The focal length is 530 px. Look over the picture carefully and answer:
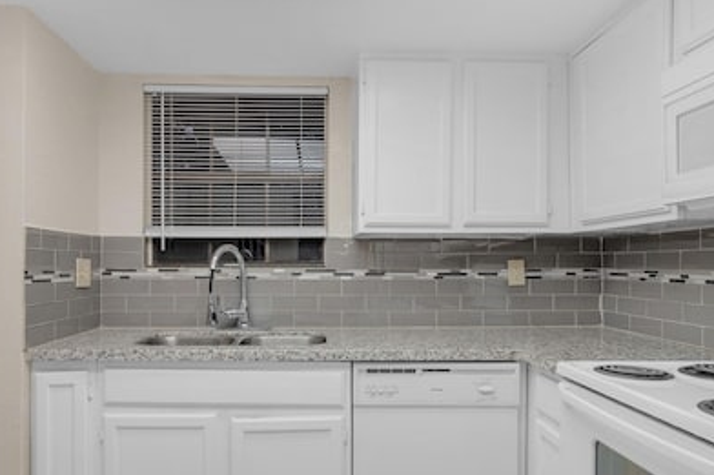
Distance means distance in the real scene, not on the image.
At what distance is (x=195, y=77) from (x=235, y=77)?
0.19m

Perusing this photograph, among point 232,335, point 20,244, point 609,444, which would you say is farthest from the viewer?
point 232,335

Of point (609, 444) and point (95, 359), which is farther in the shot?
point (95, 359)

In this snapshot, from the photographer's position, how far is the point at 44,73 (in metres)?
2.01

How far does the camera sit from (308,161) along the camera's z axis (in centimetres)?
268

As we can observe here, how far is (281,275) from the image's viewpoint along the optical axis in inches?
101

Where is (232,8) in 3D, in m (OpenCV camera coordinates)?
(-0.45, -0.80, 1.91)

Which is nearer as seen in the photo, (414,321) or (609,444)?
(609,444)

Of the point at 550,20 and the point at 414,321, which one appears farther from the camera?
the point at 414,321

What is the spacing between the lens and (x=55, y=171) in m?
2.07

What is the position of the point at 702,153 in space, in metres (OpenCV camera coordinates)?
(0.92, -0.22, 1.50)

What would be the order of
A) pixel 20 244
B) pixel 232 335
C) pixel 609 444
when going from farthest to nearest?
pixel 232 335 → pixel 20 244 → pixel 609 444

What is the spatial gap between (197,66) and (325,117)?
64cm

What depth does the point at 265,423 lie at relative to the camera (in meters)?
1.87

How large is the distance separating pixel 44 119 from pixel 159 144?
2.10 feet

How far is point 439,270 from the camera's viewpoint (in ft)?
8.63

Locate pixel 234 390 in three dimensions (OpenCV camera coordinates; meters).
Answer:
(-0.45, 0.57, 1.88)

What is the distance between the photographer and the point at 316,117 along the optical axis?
2691 mm

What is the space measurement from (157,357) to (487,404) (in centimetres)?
122

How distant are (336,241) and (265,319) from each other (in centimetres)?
52

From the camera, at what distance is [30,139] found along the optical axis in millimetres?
1877

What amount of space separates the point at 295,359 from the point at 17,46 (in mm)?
1494

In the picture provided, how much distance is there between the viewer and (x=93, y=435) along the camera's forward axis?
5.99ft
